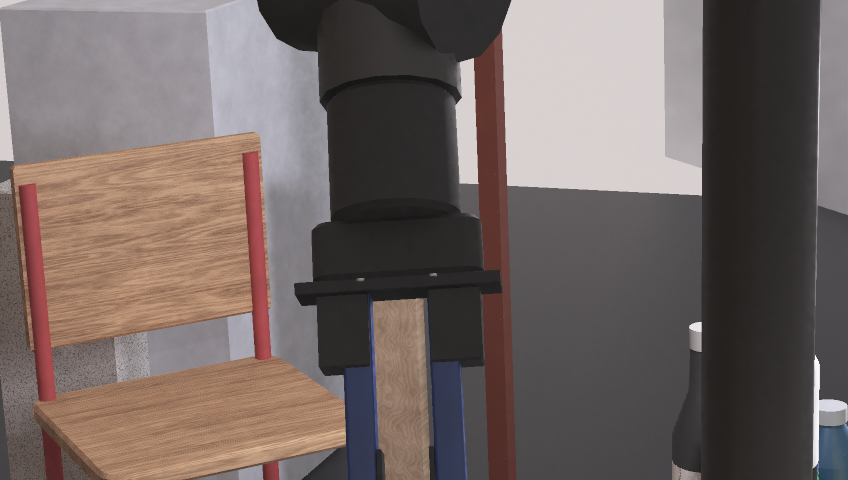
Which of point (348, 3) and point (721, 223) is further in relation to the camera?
point (721, 223)

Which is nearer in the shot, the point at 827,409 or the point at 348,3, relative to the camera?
the point at 348,3

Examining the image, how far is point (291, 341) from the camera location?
4004mm

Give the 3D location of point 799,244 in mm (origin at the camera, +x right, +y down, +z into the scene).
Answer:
(220, 3, 1165)

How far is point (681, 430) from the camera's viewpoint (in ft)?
5.379

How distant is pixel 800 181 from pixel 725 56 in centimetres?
8.6

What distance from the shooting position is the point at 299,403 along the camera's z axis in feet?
10.424

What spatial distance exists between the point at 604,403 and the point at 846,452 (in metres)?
2.802

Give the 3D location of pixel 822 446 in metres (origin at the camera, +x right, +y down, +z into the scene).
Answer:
(0.334, 0.173, 1.669)

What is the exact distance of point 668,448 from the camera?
4180mm

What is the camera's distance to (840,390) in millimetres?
4480

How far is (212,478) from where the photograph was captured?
3.839 metres

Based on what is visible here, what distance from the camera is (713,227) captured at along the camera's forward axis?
1.175m

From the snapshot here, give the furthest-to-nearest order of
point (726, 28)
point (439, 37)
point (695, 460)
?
point (695, 460)
point (726, 28)
point (439, 37)

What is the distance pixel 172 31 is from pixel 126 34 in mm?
96

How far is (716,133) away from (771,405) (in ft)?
0.545

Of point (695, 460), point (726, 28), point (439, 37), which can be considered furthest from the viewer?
point (695, 460)

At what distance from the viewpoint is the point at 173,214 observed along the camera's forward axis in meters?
3.280

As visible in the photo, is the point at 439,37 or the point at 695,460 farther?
the point at 695,460

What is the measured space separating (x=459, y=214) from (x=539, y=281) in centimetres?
450.2

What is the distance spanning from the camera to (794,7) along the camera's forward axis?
112.9cm

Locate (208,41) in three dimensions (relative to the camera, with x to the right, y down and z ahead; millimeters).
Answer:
(-389, -359, 3601)

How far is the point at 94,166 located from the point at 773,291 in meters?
2.167
